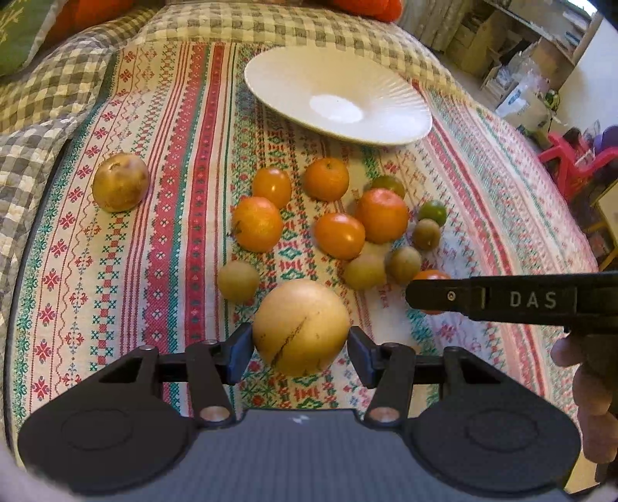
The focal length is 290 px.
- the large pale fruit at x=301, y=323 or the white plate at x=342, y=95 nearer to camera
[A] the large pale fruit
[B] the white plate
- A
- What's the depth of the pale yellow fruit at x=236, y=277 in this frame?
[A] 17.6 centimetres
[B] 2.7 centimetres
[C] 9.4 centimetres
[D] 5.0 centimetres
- A
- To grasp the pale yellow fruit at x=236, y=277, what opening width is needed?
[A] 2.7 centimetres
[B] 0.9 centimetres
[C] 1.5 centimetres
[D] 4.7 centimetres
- A
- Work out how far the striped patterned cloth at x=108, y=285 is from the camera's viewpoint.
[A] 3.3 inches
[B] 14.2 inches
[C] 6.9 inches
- C
